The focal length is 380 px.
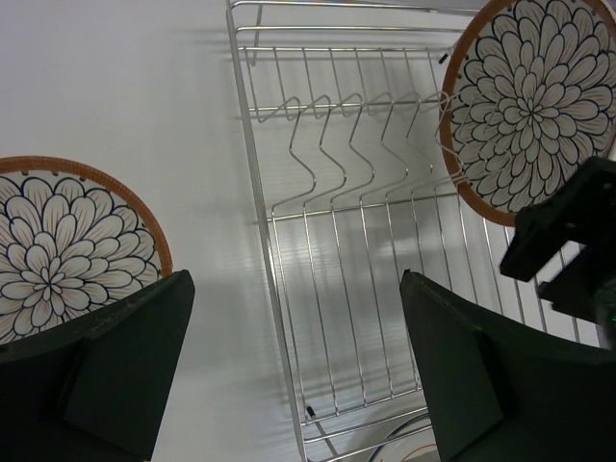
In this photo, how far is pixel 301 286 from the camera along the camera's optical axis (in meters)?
0.379

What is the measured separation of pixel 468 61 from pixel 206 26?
26.1 centimetres

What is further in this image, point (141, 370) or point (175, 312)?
point (175, 312)

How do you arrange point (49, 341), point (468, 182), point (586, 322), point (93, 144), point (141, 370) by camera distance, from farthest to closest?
point (586, 322)
point (468, 182)
point (93, 144)
point (141, 370)
point (49, 341)

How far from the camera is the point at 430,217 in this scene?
1.416ft

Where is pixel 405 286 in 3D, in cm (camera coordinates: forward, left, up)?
(14.2, -3.5, -2.1)

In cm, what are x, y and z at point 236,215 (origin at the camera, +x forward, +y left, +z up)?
(36.8, 7.4, 1.6)

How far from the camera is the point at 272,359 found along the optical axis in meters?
0.363

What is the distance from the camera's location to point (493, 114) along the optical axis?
1.144 ft

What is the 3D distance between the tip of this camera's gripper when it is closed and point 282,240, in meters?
0.231

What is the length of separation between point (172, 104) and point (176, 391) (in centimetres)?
26.8

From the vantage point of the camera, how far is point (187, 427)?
0.335m

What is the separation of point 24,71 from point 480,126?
41.8cm

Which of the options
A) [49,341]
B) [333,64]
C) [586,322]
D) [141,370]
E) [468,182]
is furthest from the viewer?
[586,322]

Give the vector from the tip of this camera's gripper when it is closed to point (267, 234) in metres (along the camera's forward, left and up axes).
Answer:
(0.226, 0.038, 0.015)

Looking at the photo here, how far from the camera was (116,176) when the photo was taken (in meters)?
0.341

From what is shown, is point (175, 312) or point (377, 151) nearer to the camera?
point (175, 312)

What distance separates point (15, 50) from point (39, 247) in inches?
6.97

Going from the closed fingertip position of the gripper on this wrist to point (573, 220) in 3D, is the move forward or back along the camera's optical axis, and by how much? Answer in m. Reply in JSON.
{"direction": "forward", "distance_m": 0.070}

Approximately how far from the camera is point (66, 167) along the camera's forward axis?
0.305 m

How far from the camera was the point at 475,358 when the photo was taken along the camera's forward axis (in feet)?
0.267

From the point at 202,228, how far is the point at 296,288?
4.28 inches

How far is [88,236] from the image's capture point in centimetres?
32.2

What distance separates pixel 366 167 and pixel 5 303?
352mm

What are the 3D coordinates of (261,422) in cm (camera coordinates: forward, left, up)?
(35.3, 4.8, -18.0)

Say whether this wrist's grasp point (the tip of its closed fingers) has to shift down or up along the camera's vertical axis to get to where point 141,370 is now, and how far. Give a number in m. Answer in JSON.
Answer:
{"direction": "down", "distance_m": 0.020}
